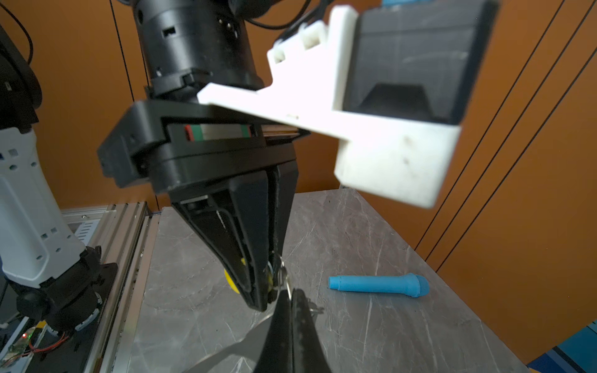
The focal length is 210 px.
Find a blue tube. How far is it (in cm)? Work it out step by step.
Position in the image: (411, 284)
Edge pixels: (329, 277), (429, 286)
Apparent size = sqrt((429 - 329)^2 + (286 - 277)^2) = 100 px
Physical size ≈ 23.1 cm
Depth = focal length * physical size / apparent size = 210 * 23.1 / 100 = 48.5 cm
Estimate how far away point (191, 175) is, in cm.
7.5
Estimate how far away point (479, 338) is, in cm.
44.5
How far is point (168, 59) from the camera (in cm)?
9.4
